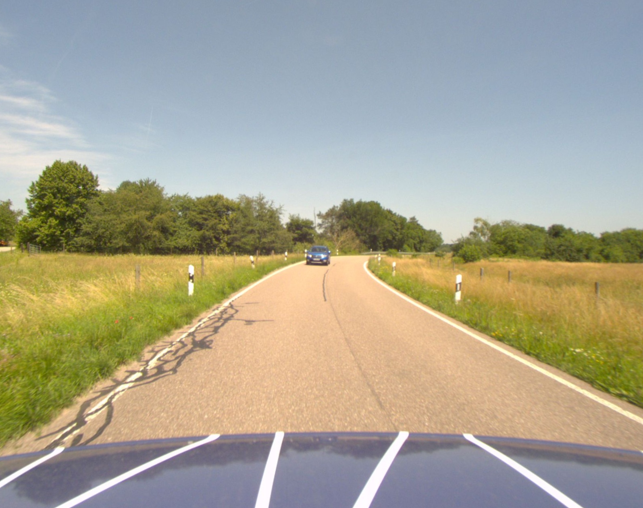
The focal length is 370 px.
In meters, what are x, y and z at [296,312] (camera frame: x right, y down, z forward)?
(-0.73, 1.48, 9.35)

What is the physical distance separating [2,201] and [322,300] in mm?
93288

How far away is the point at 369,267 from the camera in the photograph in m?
29.7

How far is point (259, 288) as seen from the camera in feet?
45.6

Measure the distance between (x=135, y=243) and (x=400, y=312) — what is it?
4704 centimetres

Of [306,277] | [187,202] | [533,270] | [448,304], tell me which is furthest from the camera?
[187,202]

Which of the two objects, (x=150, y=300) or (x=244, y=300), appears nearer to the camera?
(x=150, y=300)

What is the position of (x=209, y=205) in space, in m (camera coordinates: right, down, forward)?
(-18.05, -7.67, 55.94)

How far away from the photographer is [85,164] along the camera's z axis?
47.0 meters

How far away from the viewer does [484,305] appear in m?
13.0

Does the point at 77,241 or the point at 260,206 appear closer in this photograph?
the point at 77,241

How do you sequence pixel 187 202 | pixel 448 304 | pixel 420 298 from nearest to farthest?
pixel 448 304 → pixel 420 298 → pixel 187 202

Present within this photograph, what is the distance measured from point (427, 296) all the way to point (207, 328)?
749 cm

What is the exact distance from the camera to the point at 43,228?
41.2 metres

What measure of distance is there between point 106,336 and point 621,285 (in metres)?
29.6

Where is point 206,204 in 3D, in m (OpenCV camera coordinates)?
(-17.96, -7.60, 54.45)

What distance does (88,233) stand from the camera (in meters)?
44.7

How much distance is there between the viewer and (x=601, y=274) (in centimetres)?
3257

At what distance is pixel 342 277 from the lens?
19.6 meters

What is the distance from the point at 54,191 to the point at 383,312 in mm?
49023

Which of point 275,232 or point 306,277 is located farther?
point 275,232

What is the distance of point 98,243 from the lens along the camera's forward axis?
1790 inches

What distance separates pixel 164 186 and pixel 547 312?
172 ft
